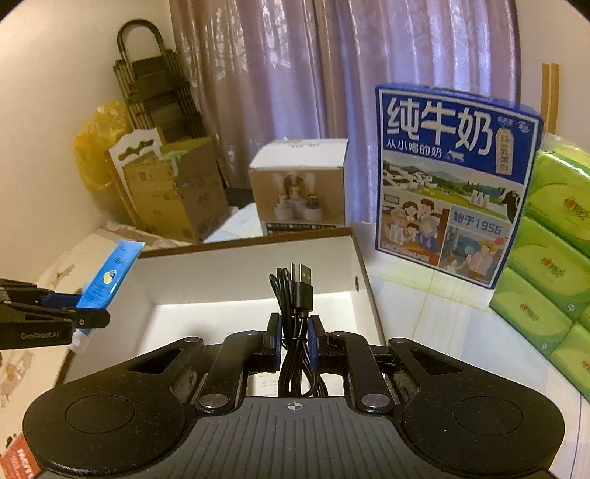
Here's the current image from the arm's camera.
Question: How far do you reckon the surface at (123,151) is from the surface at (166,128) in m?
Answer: 0.471 meters

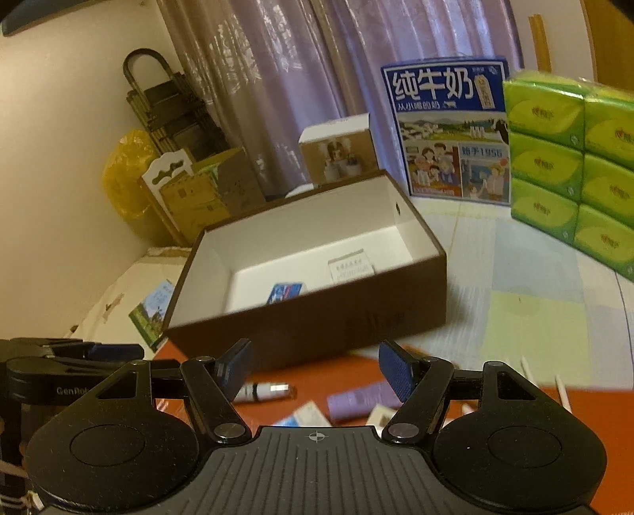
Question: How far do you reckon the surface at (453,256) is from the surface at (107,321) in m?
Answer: 1.461 meters

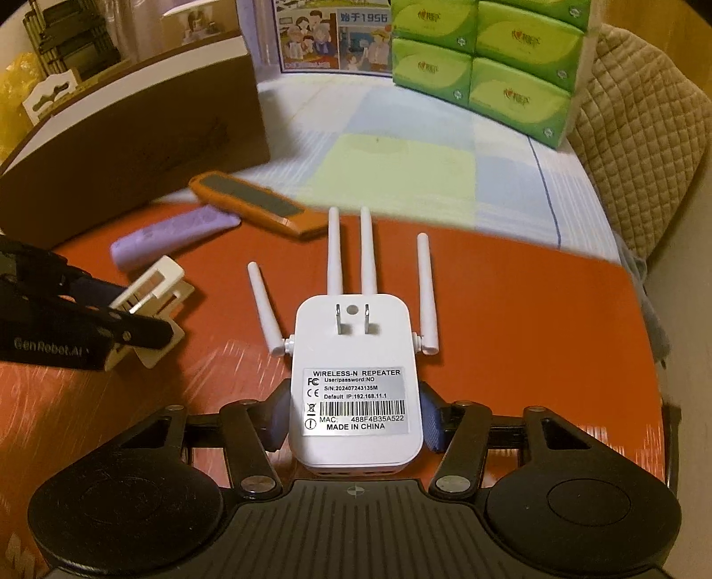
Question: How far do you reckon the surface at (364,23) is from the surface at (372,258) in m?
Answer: 0.442 meters

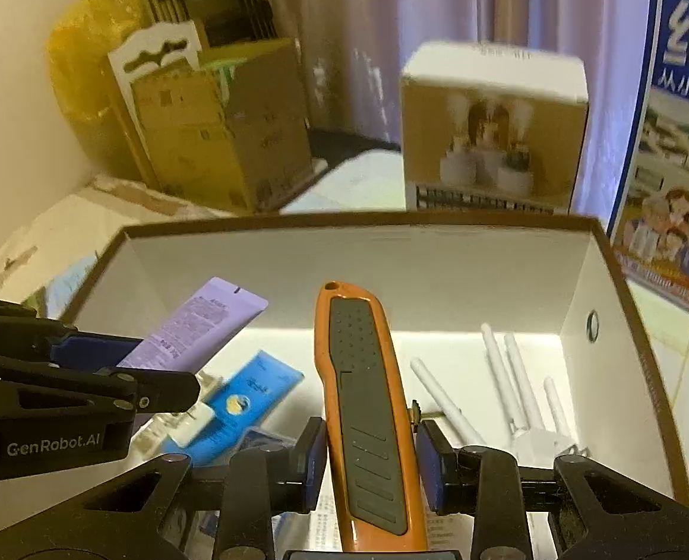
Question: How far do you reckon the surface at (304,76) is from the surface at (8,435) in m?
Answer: 1.791 meters

